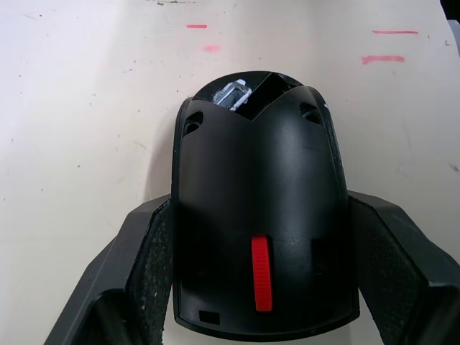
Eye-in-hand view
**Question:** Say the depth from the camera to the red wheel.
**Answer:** ~74 mm

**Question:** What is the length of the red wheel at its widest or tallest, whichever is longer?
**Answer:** ~19 mm

